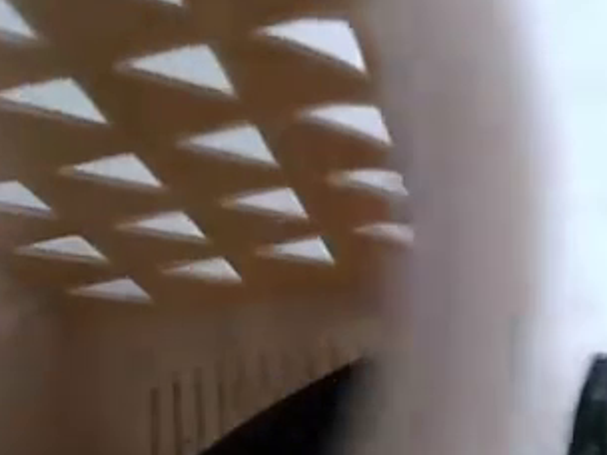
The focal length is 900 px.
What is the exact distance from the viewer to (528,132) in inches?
7.61

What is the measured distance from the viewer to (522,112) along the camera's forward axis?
193mm

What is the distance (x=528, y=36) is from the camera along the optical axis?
194 millimetres

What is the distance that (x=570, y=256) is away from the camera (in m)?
0.193
